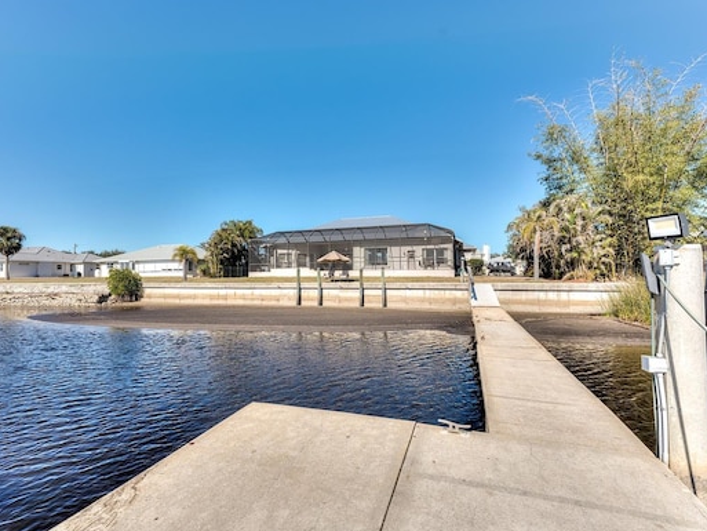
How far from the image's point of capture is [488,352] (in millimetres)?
6757

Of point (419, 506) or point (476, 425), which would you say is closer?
point (419, 506)

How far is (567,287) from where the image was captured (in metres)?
18.5

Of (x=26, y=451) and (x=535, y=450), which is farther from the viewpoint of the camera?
(x=26, y=451)

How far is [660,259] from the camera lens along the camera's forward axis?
305cm

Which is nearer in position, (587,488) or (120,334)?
(587,488)

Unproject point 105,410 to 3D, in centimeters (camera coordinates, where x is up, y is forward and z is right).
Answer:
(-221, 562, -379)

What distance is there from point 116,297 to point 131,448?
2532cm

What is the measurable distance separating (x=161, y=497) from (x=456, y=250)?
33.7m

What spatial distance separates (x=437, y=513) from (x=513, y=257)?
109 ft

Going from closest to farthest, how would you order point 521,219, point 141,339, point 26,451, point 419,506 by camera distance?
1. point 419,506
2. point 26,451
3. point 141,339
4. point 521,219

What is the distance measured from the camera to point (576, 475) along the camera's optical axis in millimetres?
2703

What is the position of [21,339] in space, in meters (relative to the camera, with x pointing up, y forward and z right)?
(-2.52, 12.19, -11.22)

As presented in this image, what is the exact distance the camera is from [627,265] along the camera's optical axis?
1808cm

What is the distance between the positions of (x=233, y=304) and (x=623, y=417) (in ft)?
70.0

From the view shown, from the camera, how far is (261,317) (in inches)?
701

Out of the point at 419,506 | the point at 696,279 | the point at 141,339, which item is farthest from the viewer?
the point at 141,339

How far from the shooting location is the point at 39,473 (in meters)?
3.72

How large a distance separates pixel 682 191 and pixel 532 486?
57.7 feet

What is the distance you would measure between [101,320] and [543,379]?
733 inches

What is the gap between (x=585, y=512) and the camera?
2.27 m

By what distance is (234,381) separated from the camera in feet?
23.8

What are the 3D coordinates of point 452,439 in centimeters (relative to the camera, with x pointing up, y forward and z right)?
(-140, 323, 78)
